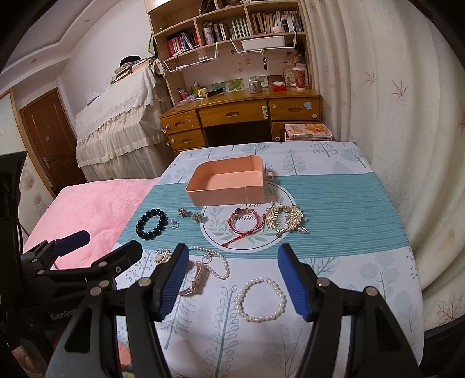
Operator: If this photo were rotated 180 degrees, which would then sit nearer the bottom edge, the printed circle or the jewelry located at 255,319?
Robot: the printed circle
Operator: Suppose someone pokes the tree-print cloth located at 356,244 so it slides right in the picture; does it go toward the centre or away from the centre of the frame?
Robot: away from the centre
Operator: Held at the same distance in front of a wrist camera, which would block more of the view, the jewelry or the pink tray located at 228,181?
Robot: the pink tray
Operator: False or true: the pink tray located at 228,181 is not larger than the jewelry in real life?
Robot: false
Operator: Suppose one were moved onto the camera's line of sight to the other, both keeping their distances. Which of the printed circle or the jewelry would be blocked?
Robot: the printed circle
